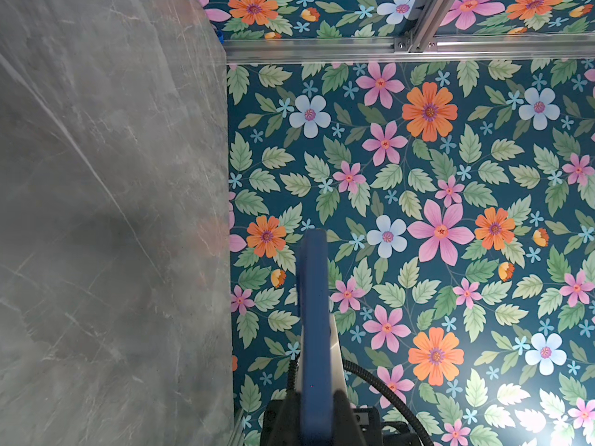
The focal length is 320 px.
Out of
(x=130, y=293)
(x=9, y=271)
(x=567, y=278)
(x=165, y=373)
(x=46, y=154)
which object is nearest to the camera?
(x=9, y=271)

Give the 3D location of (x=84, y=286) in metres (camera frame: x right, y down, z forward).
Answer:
(-0.159, 0.045, 0.247)

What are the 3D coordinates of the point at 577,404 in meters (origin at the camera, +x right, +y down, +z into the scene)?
(0.611, 0.371, 0.634)

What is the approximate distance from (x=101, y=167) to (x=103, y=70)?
77 mm

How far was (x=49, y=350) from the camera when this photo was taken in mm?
215

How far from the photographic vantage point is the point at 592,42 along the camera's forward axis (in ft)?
2.00

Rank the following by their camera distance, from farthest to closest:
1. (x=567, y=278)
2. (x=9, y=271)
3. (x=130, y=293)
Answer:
(x=567, y=278), (x=130, y=293), (x=9, y=271)

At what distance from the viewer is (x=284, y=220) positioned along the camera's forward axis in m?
0.69

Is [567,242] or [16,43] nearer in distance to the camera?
[16,43]

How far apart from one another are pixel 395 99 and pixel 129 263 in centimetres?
58.5

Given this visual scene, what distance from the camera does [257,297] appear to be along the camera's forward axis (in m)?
0.70

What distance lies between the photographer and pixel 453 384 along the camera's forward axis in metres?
0.66

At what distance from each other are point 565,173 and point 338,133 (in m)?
0.49

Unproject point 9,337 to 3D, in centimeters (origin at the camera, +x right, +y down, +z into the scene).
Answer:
(-16.3, 6.1, 18.8)

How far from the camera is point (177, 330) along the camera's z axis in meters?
0.40

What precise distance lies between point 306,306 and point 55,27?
0.854 feet

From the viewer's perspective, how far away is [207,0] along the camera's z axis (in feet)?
1.75

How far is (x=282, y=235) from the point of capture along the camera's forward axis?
0.69 m

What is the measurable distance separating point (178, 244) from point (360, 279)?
1.319ft

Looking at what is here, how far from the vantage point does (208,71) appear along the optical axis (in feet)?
1.71

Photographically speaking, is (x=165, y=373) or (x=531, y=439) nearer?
(x=165, y=373)

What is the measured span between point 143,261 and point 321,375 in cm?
29.7

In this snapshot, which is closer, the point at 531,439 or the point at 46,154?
the point at 46,154
